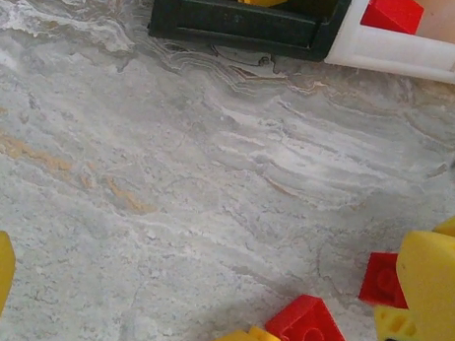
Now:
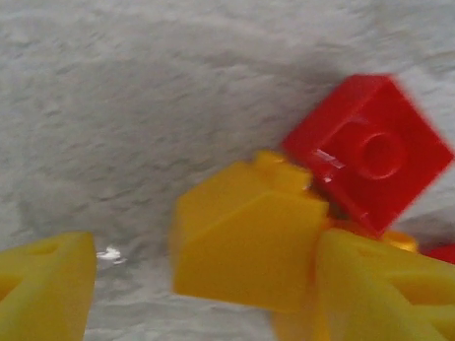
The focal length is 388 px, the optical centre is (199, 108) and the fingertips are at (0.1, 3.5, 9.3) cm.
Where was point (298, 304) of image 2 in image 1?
out of view
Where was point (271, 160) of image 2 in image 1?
[260, 331]
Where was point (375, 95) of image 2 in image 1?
[313, 307]
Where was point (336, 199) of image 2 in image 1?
out of view
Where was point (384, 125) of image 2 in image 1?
[315, 324]
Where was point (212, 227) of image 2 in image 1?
out of view
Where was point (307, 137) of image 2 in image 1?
[278, 325]
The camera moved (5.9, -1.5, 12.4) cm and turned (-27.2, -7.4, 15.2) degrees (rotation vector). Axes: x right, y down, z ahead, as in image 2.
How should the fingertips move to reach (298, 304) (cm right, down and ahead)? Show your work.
In image 1: out of view, so can't triangulate
Depth by eye ~ 9.7 cm
Right of the camera = (x - centre x) * depth / focal length = (298 - 199) * 9.7 / 388 = 2.5 cm
Down from the camera = (y - centre y) * depth / focal length = (304 - 108) * 9.7 / 388 = 4.9 cm
From the fingertips = (right, down, depth) - fingertips = (2.5, 4.9, 9.7) - (0.1, 3.5, 9.3) = (2.4, 1.4, 0.4) cm
Between the fingers? maybe
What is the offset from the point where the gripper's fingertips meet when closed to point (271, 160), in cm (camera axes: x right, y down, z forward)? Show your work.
In image 1: (260, 331)
Lens distortion: too large to triangulate
Depth by eye ~ 10.5 cm
Right of the camera = (x - centre x) * depth / focal length = (271 - 199) * 10.5 / 388 = 1.9 cm
Down from the camera = (y - centre y) * depth / focal length = (160 - 108) * 10.5 / 388 = 1.4 cm
From the fingertips = (right, down, depth) - fingertips = (1.9, 1.4, 10.5) - (0.1, 3.5, 9.3) = (1.8, -2.1, 1.2) cm
Between the fingers? no
